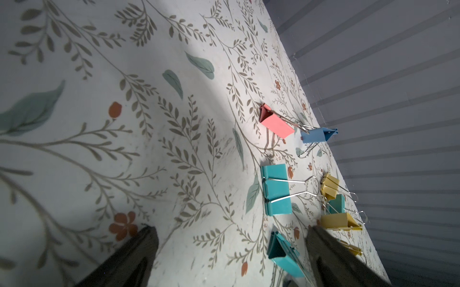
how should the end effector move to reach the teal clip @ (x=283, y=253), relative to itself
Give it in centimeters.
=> 5.5 to the right, then 8.0 down, then 3.7 forward
